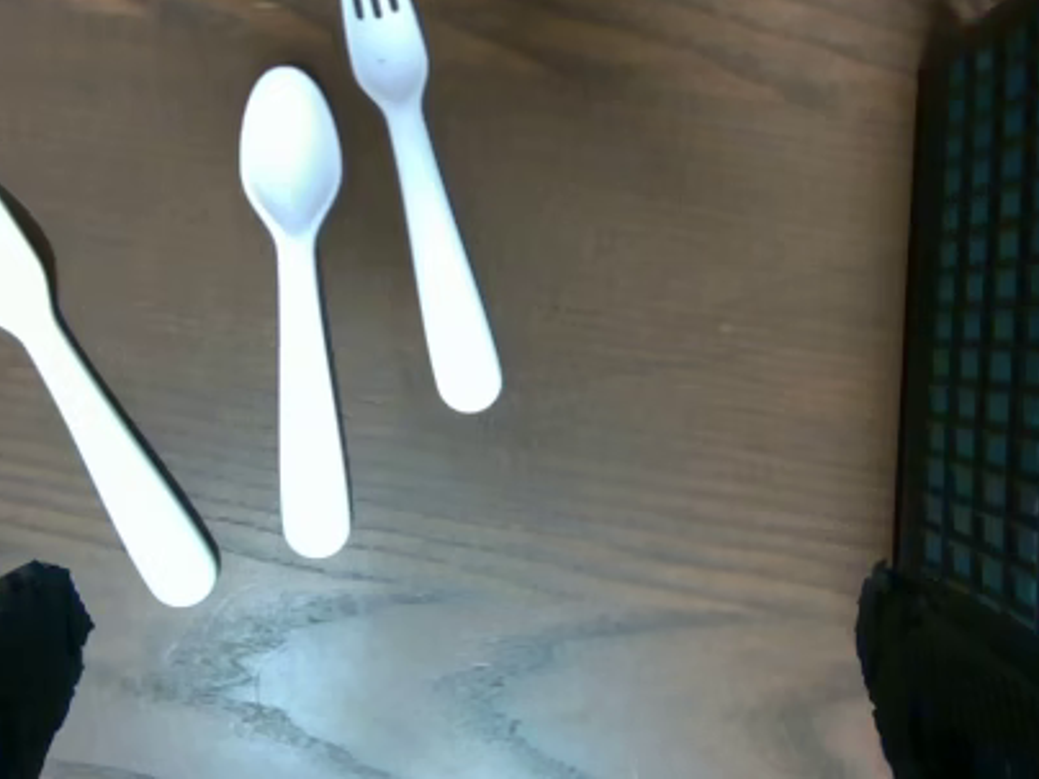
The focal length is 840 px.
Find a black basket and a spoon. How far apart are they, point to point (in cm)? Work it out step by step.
Black basket: pixel (1035, 453), depth ~ 22.5 cm
Spoon: pixel (286, 140), depth ~ 27.4 cm
Gap across the image ~ 23.4 cm
Depth gap = 27.4 - 22.5 = 4.9 cm
Straight-line distance = sqrt(gap across the image**2 + depth gap**2) = sqrt(23.4**2 + 4.9**2) = 23.9 cm
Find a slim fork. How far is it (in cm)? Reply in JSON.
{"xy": [379, 11], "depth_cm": 28.2}
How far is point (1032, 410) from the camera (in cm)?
22.5
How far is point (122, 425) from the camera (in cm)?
27.4
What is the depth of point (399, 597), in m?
0.282
